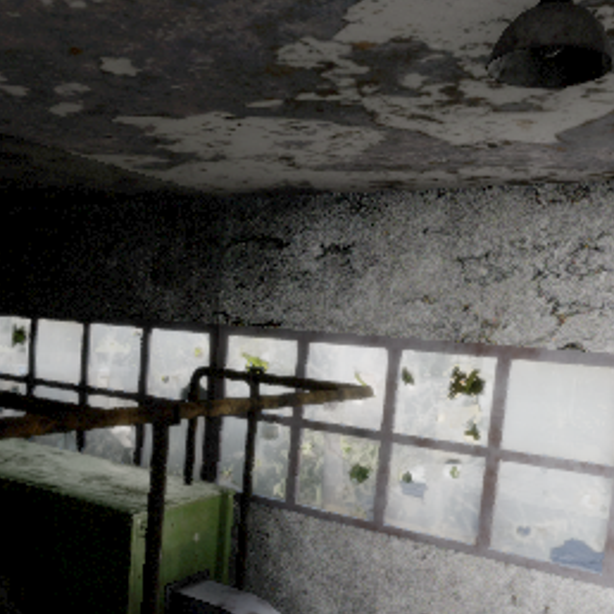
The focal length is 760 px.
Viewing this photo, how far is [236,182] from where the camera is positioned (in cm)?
980

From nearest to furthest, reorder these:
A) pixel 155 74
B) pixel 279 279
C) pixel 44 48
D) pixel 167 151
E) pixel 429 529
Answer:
pixel 44 48
pixel 155 74
pixel 167 151
pixel 279 279
pixel 429 529

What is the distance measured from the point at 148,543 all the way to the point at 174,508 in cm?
347

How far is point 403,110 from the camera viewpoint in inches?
252

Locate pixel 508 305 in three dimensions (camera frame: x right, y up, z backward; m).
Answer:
(2.19, -0.05, -9.28)

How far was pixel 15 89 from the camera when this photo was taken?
19.7 feet

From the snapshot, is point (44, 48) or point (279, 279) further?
point (279, 279)

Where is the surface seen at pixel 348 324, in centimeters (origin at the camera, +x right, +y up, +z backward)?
(46, -28, -1016)

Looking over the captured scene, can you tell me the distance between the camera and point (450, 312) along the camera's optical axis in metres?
9.58

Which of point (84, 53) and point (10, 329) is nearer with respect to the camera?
point (84, 53)

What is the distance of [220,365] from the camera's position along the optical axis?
11101 mm

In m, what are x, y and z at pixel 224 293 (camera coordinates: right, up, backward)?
(-1.26, 0.16, -11.08)

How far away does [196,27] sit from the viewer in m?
4.69

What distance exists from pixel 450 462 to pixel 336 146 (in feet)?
86.7

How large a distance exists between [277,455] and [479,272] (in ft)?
64.6

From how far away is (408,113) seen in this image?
6.46 m

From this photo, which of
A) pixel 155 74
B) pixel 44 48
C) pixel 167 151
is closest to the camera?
pixel 44 48

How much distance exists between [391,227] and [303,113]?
367 cm

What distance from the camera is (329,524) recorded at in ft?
33.1

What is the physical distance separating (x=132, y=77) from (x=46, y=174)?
183 inches

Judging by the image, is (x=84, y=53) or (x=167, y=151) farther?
(x=167, y=151)

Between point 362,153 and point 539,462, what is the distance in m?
4.02

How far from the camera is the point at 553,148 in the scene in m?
7.53
